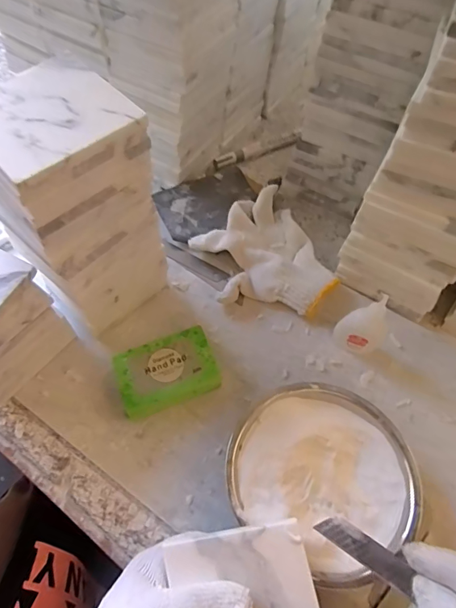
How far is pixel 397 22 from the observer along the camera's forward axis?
0.376 meters

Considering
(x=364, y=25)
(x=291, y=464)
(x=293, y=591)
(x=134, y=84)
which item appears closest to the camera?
(x=293, y=591)

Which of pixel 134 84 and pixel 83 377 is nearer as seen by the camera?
pixel 83 377

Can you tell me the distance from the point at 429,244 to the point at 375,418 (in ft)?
0.520

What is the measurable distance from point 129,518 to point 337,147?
1.440 ft

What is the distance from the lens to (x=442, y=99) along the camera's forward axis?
0.287 m

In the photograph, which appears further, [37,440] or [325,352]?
[325,352]

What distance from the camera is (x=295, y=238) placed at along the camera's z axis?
1.650ft

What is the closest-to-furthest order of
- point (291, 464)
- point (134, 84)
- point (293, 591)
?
1. point (293, 591)
2. point (291, 464)
3. point (134, 84)

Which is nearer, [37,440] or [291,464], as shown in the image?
[291,464]

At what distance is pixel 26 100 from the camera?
29.1 cm

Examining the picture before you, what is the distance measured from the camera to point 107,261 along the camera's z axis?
14.20 inches

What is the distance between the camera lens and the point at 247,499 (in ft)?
1.135

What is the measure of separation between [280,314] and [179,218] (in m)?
0.171

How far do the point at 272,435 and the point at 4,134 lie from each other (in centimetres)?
30.4

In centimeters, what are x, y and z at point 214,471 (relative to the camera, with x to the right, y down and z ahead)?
(-1.4, 15.2, 39.0)

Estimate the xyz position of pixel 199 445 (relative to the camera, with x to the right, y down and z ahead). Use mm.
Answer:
(-28, 132, 400)

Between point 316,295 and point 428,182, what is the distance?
0.507ft

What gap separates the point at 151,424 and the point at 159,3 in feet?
1.263

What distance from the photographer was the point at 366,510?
0.354 meters

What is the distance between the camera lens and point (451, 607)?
261mm

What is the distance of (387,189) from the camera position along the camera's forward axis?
366 millimetres

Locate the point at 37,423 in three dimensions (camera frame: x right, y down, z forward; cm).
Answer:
(-18.8, 11.7, 40.8)
